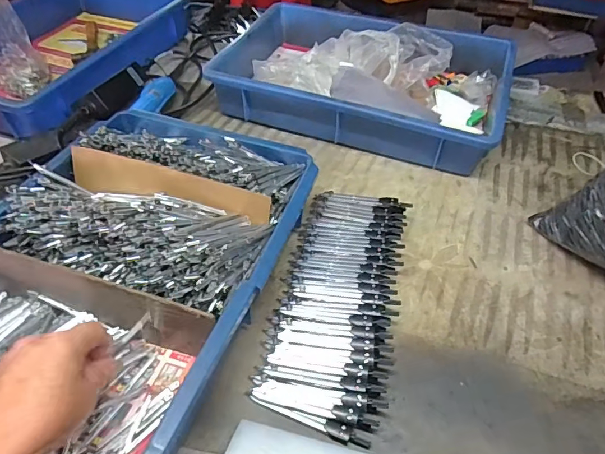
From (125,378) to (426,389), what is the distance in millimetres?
278

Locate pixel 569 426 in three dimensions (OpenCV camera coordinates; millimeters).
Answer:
(237, 177, 382)

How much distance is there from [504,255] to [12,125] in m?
0.673

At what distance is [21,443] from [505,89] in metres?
0.661

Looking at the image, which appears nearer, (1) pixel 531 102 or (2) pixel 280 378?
(2) pixel 280 378

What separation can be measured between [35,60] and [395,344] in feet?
2.331

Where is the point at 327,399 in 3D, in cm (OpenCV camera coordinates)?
(2.2, 15.2, 38.3)

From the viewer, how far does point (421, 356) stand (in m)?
0.430

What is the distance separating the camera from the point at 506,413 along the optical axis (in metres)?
0.393

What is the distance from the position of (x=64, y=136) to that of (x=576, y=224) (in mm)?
636

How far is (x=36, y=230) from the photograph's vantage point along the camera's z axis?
0.443 m

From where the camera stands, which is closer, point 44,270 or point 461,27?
point 44,270

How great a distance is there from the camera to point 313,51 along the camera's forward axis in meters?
0.755

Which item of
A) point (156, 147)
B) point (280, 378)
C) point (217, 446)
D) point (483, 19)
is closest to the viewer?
point (217, 446)

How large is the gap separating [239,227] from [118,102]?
336 millimetres

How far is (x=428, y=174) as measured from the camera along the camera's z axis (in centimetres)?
63.1

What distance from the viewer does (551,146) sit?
0.662 m

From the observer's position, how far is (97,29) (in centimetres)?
86.3

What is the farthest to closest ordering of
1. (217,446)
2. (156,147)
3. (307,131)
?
(307,131) > (156,147) > (217,446)

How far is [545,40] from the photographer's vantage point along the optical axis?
77.66 inches

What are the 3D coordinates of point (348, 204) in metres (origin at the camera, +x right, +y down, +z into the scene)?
(0.058, -0.028, 0.554)

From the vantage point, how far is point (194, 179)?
1.578 feet
